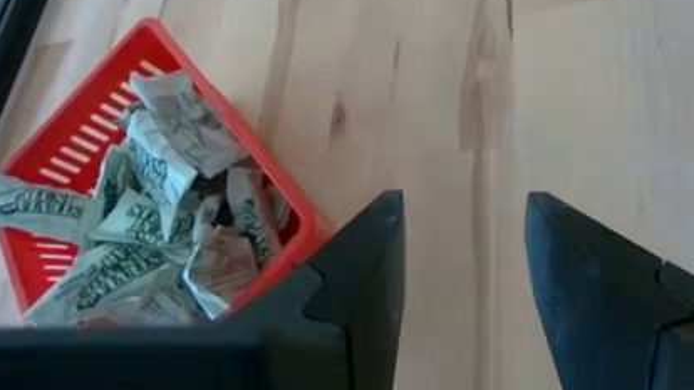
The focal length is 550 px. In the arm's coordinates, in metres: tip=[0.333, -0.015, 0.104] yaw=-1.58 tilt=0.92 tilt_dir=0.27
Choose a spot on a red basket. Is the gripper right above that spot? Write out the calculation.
Red basket: pixel (56, 159)
Going straight down, the gripper lands at: (544, 306)
Gap right in the picture ≈ -0.217 m
Gap up in the picture ≈ 0.075 m
Picture right, in the arm's axes = (cos(yaw), sin(yaw)) = (cos(-1.58), sin(-1.58)) = (-0.009, -1.000)
Picture up, in the arm's axes = (-sin(yaw), cos(yaw)) = (1.000, -0.009)
Move = gap right × picture right + gap up × picture up = -0.217 × (-0.009, -1.000) + 0.075 × (1.000, -0.009) = (0.077, 0.216) m
Target = tip + move = (0.333, -0.015) + (0.077, 0.216) = (0.410, 0.201) m
Length of the move = √(0.077² + 0.216²) = 0.229 m
Lined up (within 0.02 m)? 0.229 ≥ 0.02, so no
